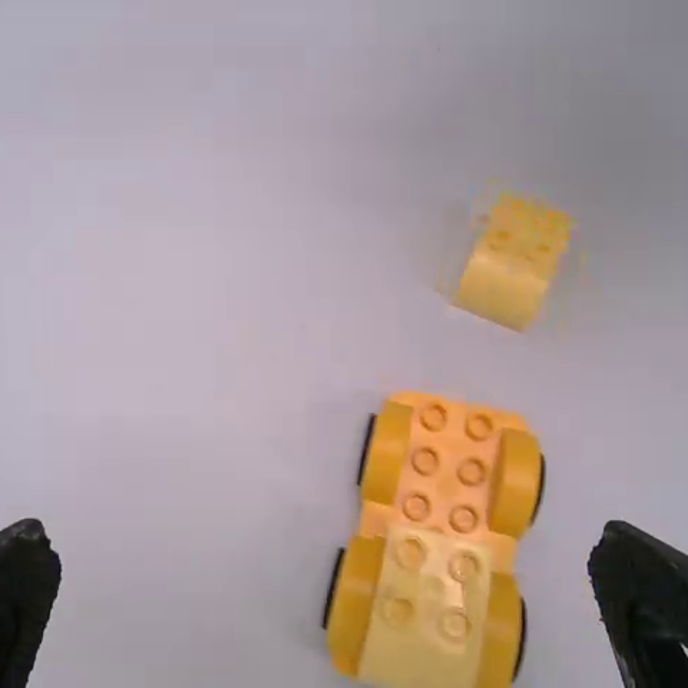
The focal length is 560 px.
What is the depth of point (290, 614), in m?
0.20
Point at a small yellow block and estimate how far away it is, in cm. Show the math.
Position in the image: (510, 271)
Edges: (488, 319), (536, 202)
Span in the image = sqrt((536 - 488)**2 + (319 - 202)**2) = 126 px
Physical span ~ 4.9 cm
Distance from the camera = focal length * physical span / span in the image = 560 * 4.9 / 126 = 21.8 cm
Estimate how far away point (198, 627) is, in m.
0.20
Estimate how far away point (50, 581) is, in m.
0.09
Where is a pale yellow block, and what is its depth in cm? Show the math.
Position in the image: (424, 637)
Edges: (376, 602), (484, 623)
Span in the image = sqrt((484 - 376)**2 + (623 - 602)**2) = 110 px
Physical span ~ 3.1 cm
Distance from the camera = focal length * physical span / span in the image = 560 * 3.1 / 110 = 15.8 cm
